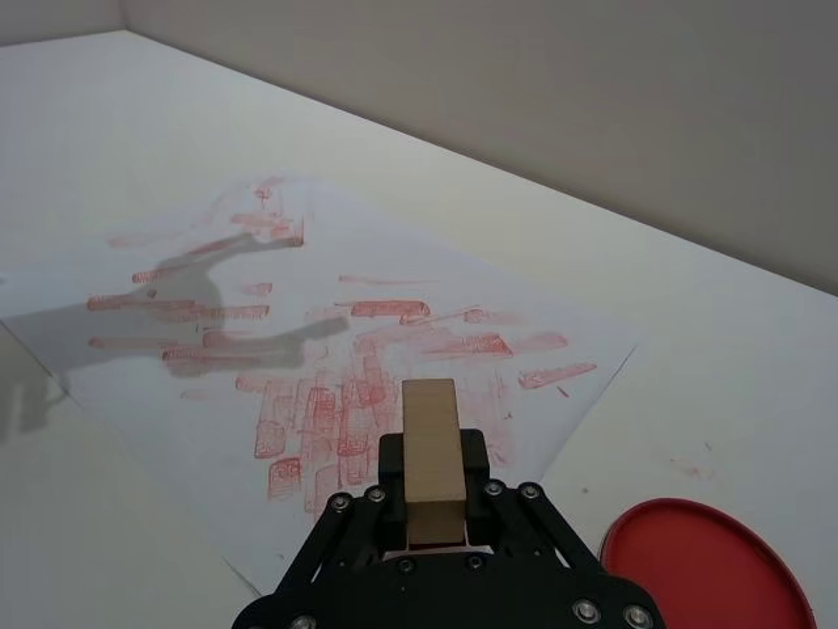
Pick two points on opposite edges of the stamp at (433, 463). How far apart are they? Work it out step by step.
Physical size ~ 1.7 cm
Edges: (404, 465), (464, 462)
Size in pixels = sqrt((464 - 404)**2 + (465 - 462)**2) = 60 px
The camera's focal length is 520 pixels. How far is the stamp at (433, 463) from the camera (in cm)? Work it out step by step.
Distance from the camera = focal length * physical size / size in pixels = 520 * 1.7 / 60 = 14.7 cm
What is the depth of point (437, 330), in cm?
27.1
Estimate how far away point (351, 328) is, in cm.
26.9
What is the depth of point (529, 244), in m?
0.339
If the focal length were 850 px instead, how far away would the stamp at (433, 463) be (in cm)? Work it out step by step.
Distance from the camera = focal length * physical size / size in pixels = 850 * 1.7 / 60 = 24.1 cm
